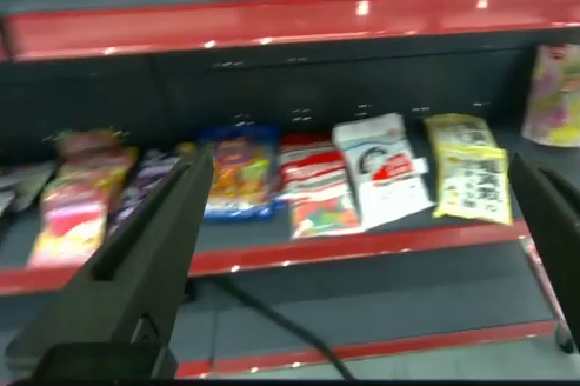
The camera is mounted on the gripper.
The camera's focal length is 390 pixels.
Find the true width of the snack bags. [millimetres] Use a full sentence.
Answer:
Measured across, the snack bags comes to 123mm.
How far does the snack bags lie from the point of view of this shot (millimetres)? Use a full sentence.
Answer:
The distance from the camera to the snack bags is 712mm.
